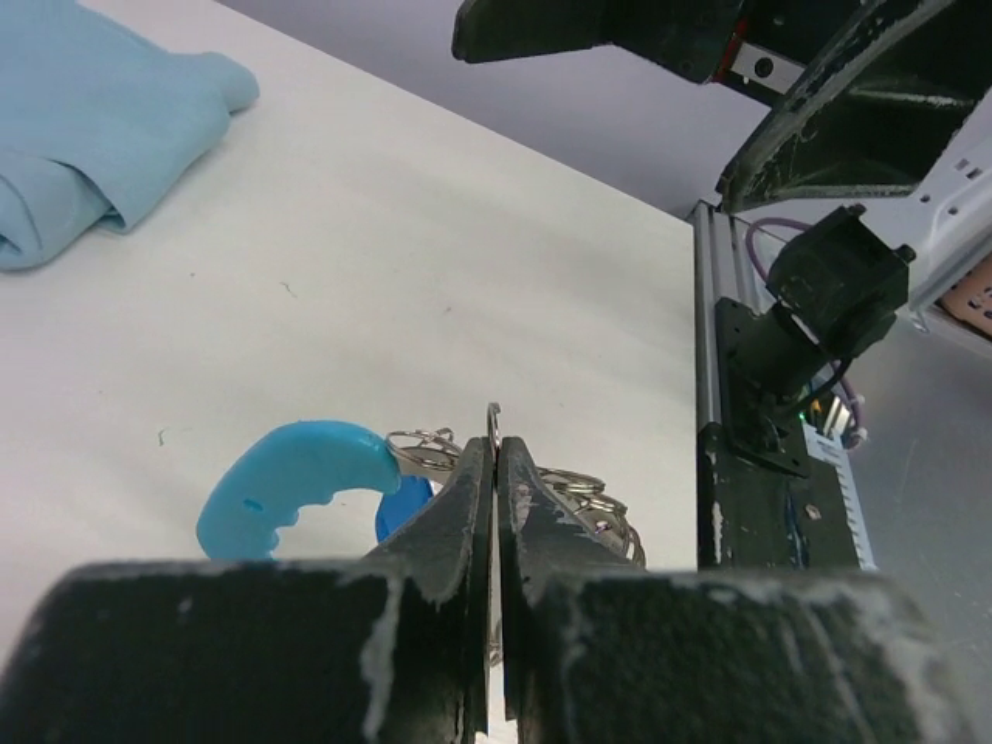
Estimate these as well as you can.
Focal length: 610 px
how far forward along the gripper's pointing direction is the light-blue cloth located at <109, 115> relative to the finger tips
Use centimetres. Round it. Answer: 30 centimetres in the pointing direction.
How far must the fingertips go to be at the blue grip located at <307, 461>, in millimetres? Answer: It measures 57 millimetres.
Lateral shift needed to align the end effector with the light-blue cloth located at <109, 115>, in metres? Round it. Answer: My estimate is 0.25 metres left.
